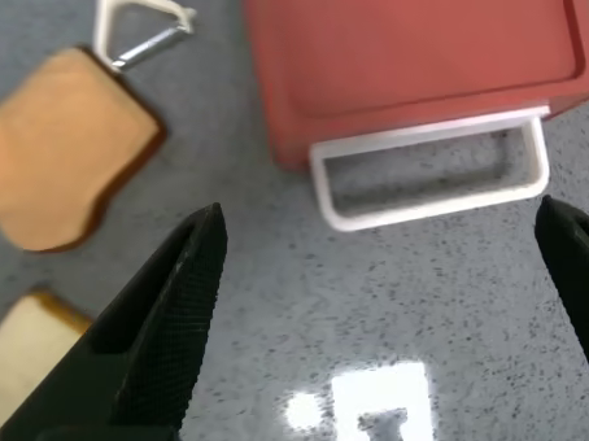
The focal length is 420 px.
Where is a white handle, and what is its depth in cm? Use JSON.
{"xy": [524, 117], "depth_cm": 25.5}
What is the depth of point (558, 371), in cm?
30.9
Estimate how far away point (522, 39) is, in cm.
23.8
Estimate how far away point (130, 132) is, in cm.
25.9
